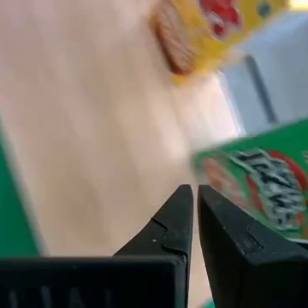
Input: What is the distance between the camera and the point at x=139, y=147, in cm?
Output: 22.5 centimetres
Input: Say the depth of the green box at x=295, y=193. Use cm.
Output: 16.5 centimetres
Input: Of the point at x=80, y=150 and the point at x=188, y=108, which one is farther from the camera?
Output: The point at x=188, y=108
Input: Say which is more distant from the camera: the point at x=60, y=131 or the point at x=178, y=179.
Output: The point at x=178, y=179
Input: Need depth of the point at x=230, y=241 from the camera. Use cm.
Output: 6.5 centimetres
